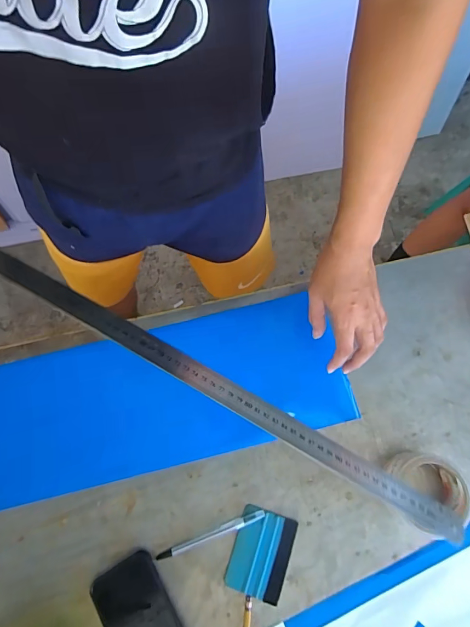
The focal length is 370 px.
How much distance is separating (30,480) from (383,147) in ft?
2.762

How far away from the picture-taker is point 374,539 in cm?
47.8

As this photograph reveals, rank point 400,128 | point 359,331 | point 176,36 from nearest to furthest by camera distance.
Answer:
point 176,36
point 400,128
point 359,331

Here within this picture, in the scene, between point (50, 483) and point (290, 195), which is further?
point (290, 195)

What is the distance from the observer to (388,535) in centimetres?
47.8

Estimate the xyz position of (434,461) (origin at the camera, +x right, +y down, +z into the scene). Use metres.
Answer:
(0.248, 0.184, 0.461)

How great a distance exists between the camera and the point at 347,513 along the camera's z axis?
49.0 centimetres

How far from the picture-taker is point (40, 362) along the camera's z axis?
2.857ft

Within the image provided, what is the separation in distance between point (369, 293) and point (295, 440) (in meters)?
0.204

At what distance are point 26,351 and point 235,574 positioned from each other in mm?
428

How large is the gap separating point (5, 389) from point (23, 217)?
0.842 m

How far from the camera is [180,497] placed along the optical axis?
49.6 cm

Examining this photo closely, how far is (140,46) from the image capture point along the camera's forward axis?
0.199m

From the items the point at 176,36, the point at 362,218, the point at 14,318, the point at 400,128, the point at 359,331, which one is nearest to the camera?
the point at 176,36

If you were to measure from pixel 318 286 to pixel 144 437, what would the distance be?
0.633 m

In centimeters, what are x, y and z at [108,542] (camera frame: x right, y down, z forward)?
(-16.5, 29.9, 48.2)

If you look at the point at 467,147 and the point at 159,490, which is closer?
the point at 159,490

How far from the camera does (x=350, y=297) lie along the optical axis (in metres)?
0.441

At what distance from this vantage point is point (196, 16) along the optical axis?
0.614 ft

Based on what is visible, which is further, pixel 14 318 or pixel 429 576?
pixel 14 318

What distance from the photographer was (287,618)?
1.498 ft

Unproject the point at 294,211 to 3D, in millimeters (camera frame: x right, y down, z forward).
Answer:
(225, -385, 1403)

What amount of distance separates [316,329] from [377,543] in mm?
285
